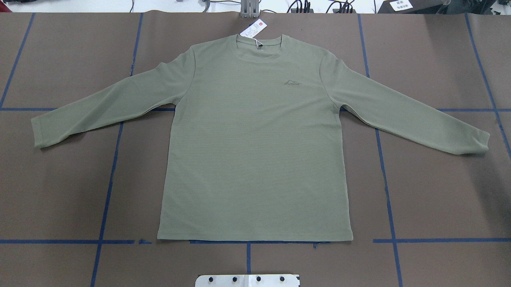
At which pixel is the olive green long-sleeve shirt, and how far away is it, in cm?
(256, 149), 85.2 cm
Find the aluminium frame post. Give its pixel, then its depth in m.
(249, 8), 0.987 m
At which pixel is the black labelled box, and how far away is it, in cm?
(393, 6), 111.0 cm
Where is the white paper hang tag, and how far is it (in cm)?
(254, 28), 101.2 cm
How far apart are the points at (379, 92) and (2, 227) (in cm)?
117.9
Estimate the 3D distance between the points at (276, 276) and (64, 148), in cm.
72.7
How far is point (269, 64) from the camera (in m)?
0.960
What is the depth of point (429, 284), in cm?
72.9
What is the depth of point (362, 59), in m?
0.975
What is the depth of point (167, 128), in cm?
87.4
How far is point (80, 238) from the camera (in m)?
0.757
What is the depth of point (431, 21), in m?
1.031
